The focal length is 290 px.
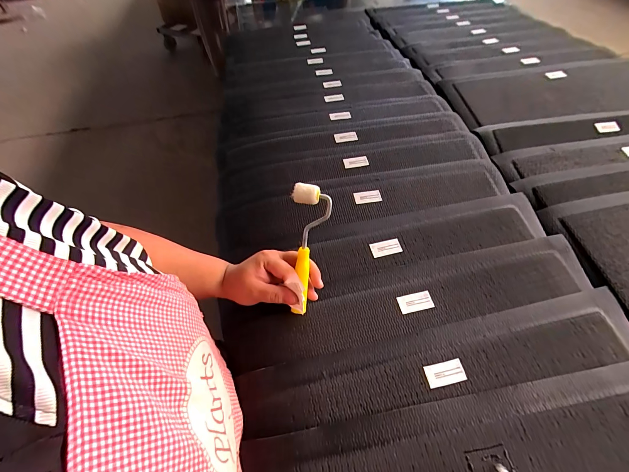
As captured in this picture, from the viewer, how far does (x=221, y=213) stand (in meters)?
0.561

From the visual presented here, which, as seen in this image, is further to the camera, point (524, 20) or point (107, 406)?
point (524, 20)

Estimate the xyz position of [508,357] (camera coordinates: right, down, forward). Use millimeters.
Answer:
(254, 160, 381)

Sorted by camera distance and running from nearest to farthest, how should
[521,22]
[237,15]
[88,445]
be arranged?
[88,445] < [521,22] < [237,15]

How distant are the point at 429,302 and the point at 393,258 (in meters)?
0.087

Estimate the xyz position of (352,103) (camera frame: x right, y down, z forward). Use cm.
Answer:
(9.9, -34.4, 76.3)

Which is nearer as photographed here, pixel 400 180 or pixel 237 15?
pixel 400 180

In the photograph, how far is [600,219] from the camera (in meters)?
0.523

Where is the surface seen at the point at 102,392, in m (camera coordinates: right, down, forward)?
(-0.141, 0.104, 0.188)

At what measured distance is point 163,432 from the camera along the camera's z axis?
205 millimetres

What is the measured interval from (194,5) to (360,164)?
2.365 metres

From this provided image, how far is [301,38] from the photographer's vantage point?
1064 millimetres

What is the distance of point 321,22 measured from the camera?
1.382 metres

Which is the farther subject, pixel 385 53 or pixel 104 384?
pixel 385 53

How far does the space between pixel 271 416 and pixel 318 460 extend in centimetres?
7.0

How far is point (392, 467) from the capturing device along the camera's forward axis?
1.027ft

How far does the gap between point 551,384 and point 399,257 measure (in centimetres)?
24.3

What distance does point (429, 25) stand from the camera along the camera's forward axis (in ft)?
3.907

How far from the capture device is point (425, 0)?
4.555 ft

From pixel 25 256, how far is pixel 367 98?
79.1 centimetres

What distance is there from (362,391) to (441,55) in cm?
96.8

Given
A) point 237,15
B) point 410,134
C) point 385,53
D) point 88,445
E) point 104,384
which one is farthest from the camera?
point 237,15

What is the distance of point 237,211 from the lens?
0.562m
